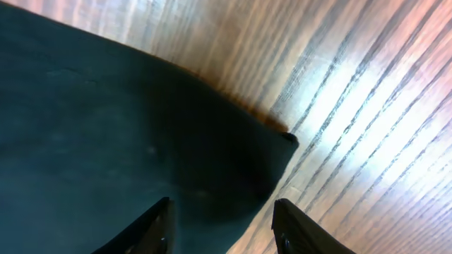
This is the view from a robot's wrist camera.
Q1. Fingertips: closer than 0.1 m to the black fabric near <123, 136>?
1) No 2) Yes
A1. 2

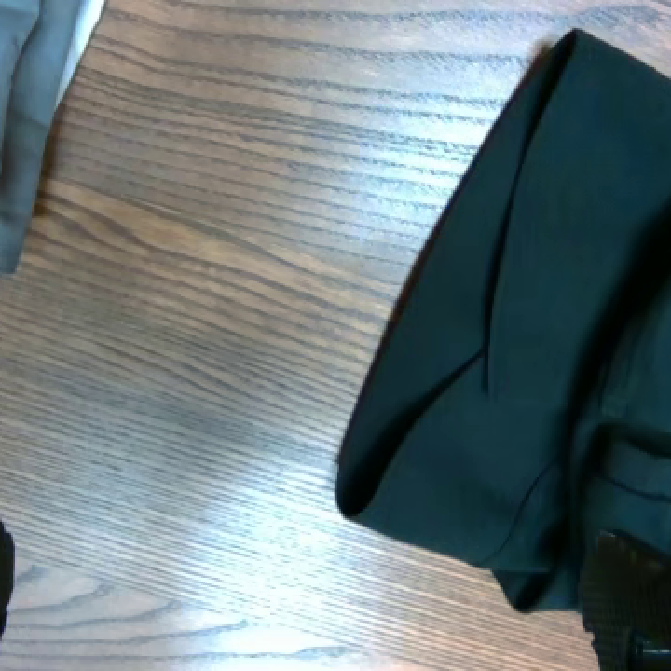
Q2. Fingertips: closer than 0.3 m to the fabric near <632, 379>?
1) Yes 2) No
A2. 1

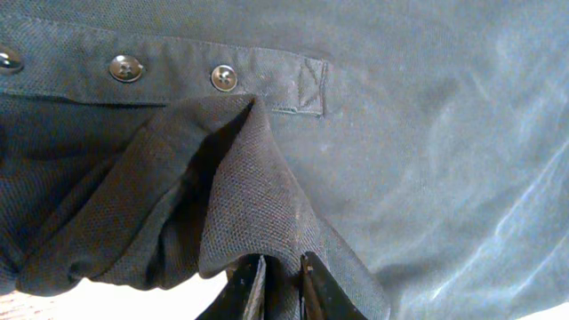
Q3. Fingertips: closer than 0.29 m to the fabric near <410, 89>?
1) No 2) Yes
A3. 2

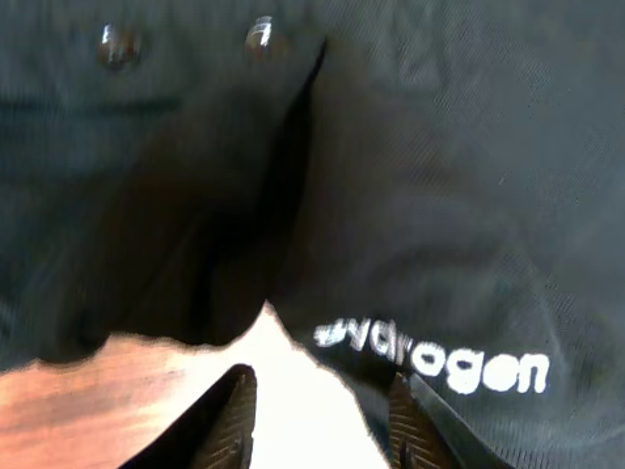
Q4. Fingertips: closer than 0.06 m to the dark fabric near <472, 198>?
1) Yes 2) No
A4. 2

